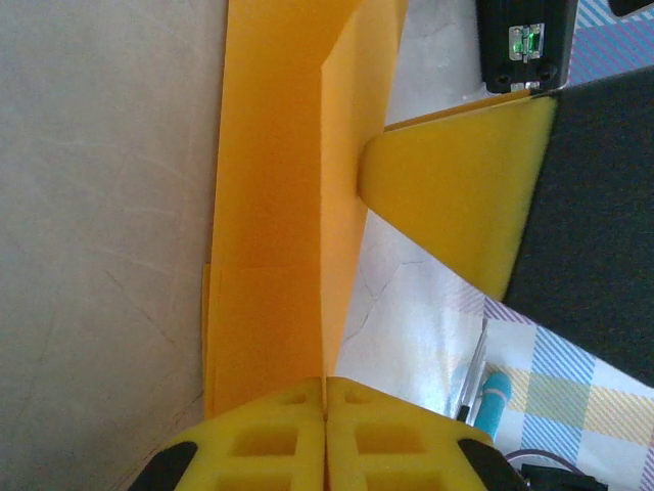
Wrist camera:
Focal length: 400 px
Of the surface at [245, 391] and the surface at [606, 147], the lower depth value goes to the surface at [606, 147].
The distance between the camera and the surface at [512, 293] comes out to 7.1 cm.
The 3D distance between the surface at [147, 179] and the surface at [512, 293] comes to 6.8 cm.
Between the surface at [603, 368] and the surface at [147, 179], the nearer to the camera turns out to be the surface at [147, 179].
The range from the camera to the surface at [79, 314] is 6.4 cm.
In camera coordinates, the surface at [572, 255] has a depth of 6.6 cm.
